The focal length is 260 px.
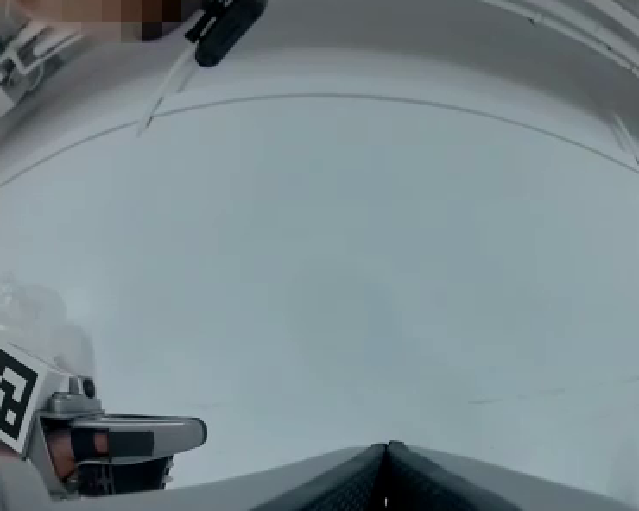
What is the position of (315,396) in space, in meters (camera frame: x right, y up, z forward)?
(-0.023, -0.325, 0.560)

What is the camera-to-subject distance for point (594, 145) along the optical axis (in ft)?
2.749

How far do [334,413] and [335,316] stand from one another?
235 millimetres

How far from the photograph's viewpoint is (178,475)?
51.2 centimetres

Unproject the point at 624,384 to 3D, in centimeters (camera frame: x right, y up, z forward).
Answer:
(97.7, -37.4, 40.3)

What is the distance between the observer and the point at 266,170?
2.792 ft

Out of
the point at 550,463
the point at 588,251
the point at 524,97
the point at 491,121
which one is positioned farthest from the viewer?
the point at 524,97

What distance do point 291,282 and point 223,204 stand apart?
1.099ft

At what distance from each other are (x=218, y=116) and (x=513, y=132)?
115.3 centimetres

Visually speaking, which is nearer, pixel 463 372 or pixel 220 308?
pixel 463 372

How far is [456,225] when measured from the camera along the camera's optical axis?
0.706 meters

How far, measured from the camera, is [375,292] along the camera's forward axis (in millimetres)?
649

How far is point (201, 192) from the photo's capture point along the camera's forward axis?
0.847 meters

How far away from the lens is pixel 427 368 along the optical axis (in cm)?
55.1

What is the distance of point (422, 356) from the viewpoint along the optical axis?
565 millimetres

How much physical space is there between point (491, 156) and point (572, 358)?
755mm

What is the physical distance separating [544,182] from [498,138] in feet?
0.813

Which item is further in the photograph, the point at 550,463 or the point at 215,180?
the point at 215,180

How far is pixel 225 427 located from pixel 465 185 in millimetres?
980

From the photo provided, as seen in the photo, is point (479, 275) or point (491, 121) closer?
point (479, 275)

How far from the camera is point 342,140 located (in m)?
0.874

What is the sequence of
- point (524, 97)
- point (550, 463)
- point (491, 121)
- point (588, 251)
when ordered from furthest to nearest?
point (524, 97) > point (491, 121) > point (588, 251) > point (550, 463)

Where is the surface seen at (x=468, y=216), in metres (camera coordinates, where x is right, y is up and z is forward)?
(0.443, 0.136, 0.715)
